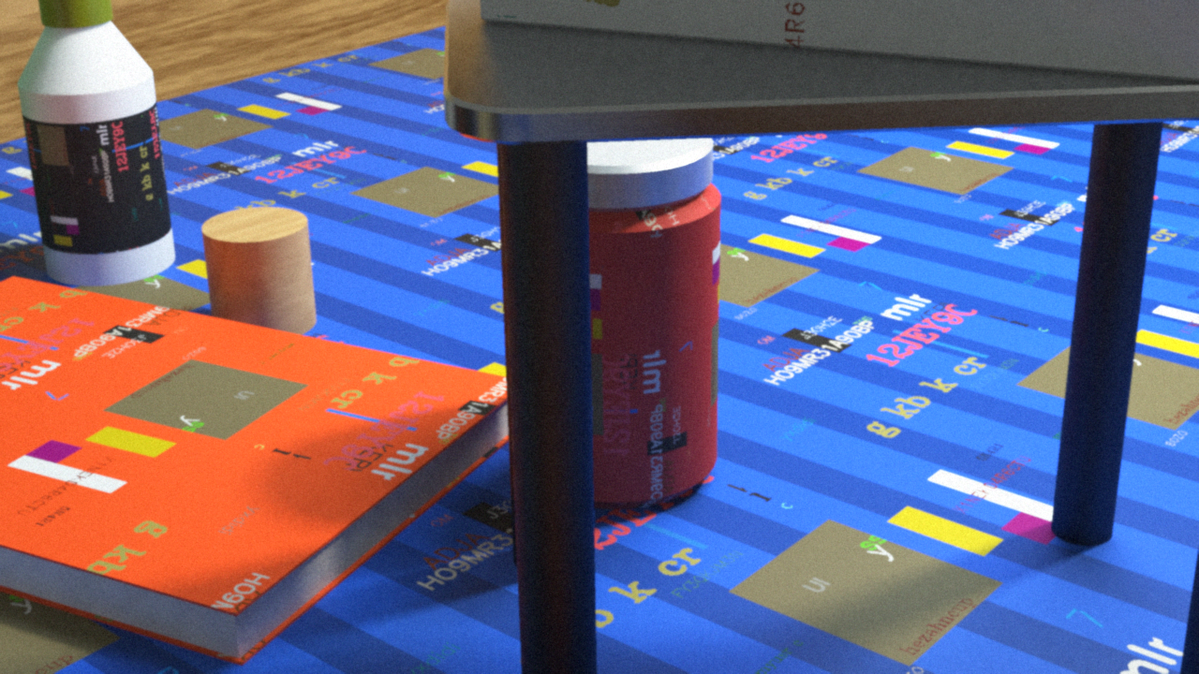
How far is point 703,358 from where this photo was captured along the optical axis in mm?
548

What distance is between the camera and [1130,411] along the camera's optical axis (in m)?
0.62

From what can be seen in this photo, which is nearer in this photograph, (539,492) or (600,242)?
(539,492)

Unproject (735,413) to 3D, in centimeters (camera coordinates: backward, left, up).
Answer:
(-62.5, -5.1, -2.8)

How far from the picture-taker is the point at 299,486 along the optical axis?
54.2 cm

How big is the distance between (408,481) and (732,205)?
1.100 ft

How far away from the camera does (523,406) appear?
38.9cm

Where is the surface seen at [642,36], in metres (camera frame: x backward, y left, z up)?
(-0.414, -0.010, 0.074)

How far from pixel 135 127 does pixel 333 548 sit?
0.967ft

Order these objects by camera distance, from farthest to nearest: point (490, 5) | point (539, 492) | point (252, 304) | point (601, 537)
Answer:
1. point (252, 304)
2. point (601, 537)
3. point (490, 5)
4. point (539, 492)

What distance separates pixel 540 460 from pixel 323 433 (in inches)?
7.87

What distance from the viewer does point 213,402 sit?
23.59 inches

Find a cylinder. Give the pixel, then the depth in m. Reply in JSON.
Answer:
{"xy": [260, 268], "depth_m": 0.677}

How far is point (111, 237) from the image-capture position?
745mm

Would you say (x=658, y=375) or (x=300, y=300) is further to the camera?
(x=300, y=300)

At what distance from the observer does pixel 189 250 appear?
79.2 cm

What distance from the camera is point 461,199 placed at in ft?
2.80

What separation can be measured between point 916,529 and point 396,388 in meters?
0.19
